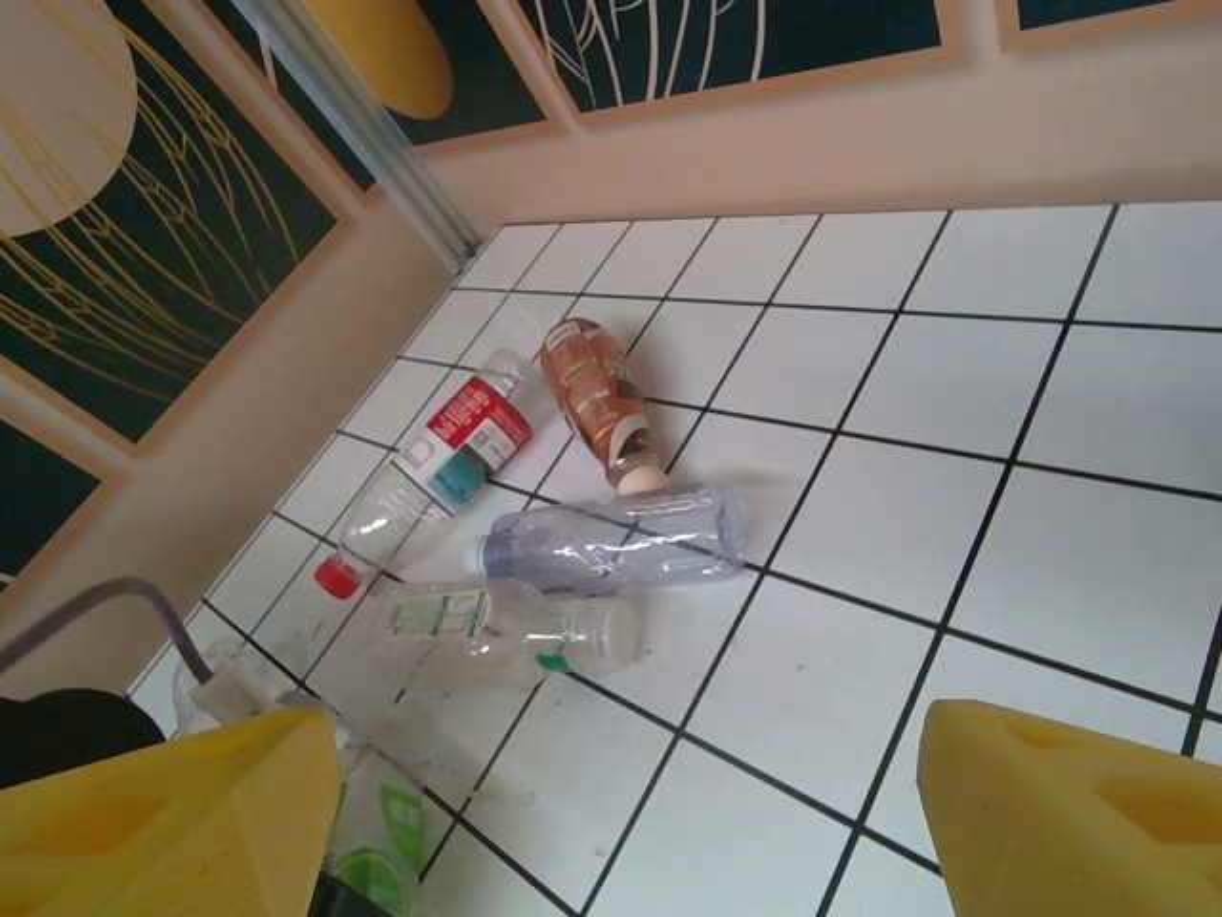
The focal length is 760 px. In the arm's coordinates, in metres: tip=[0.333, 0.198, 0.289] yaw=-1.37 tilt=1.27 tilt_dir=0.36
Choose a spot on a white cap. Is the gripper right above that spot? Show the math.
White cap: pixel (646, 478)
Where the gripper would land: below the image
Offset right in the image ~ -0.099 m
Offset up in the image ~ 0.285 m
Image right, in the arm's axes = (cos(yaw), sin(yaw)) = (cos(-1.37), sin(-1.37)) = (0.199, -0.980)
Image up, in the arm's axes = (-sin(yaw), cos(yaw)) = (0.980, 0.199)
Move = offset right * image right + offset up * image up = -0.099 * (0.199, -0.980) + 0.285 * (0.980, 0.199) = (0.260, 0.154) m
Target = tip + move = (0.333, 0.198) + (0.260, 0.154) = (0.593, 0.352) m
Length of the move = sqrt(0.260**2 + 0.154**2) = 0.302 m
Lined up (within 0.02 m)? 0.302 >= 0.02, so no
